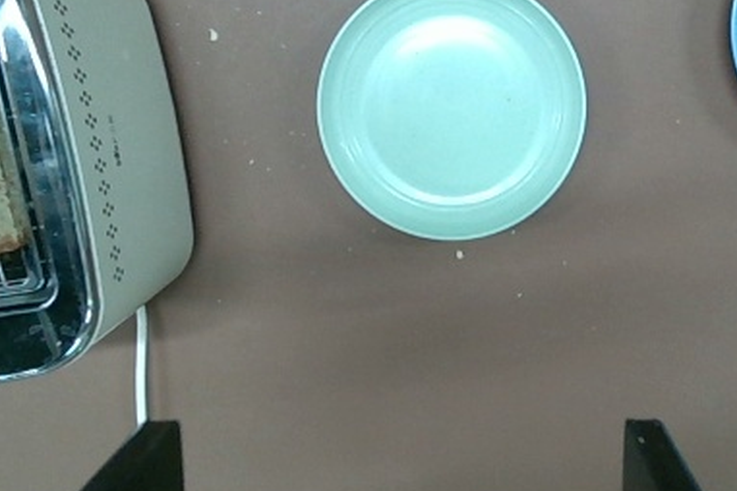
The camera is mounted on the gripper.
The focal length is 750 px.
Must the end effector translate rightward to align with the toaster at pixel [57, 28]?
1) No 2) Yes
1
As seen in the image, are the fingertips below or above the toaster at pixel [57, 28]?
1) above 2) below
2
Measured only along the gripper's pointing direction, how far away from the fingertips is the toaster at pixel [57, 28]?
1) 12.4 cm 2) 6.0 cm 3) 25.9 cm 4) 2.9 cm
3
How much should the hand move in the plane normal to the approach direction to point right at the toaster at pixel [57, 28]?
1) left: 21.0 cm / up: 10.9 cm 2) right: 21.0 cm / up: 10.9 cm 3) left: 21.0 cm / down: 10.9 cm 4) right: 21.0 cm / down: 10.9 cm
1
